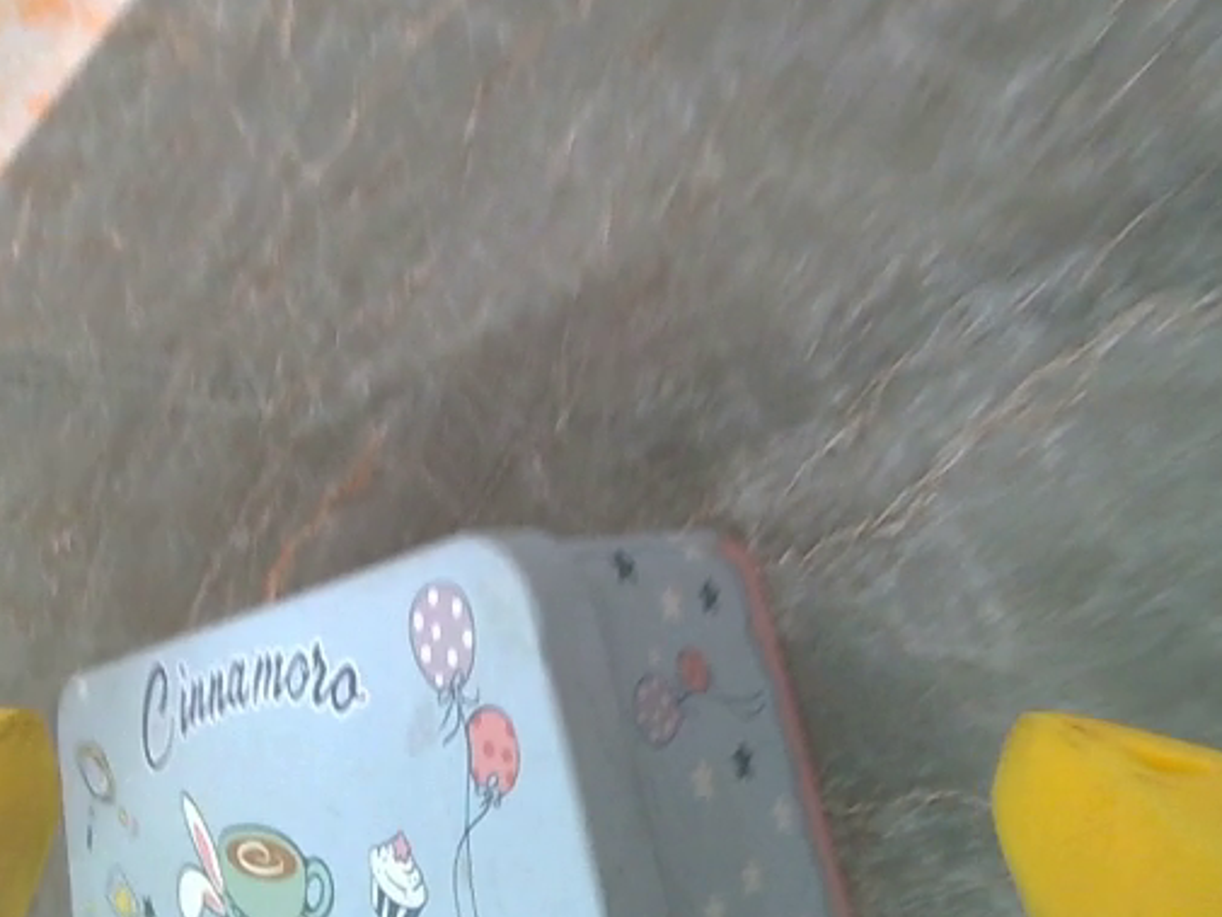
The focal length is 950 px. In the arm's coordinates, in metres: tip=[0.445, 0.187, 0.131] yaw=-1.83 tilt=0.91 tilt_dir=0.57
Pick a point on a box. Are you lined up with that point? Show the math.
Box: at (504, 760)
Spot straight below the gripper: (943, 640)
Error right in the picture ~ -0.038 m
Error up in the picture ~ -0.014 m
Picture right, in the arm's axes = (cos(yaw), sin(yaw)) = (cos(-1.83), sin(-1.83)) = (-0.256, -0.967)
Picture up, in the arm's axes = (-sin(yaw), cos(yaw)) = (0.967, -0.256)
Move = error right * picture right + error up * picture up = -0.038 * (-0.256, -0.967) + (-0.014) * (0.967, -0.256) = (-0.004, 0.040) m
Goal = tip + move = (0.445, 0.187) + (-0.004, 0.040) = (0.441, 0.227) m
Length of the move = sqrt((-0.004)**2 + 0.040**2) = 0.040 m
Lined up (within 0.02 m)? 0.040 >= 0.02, so no
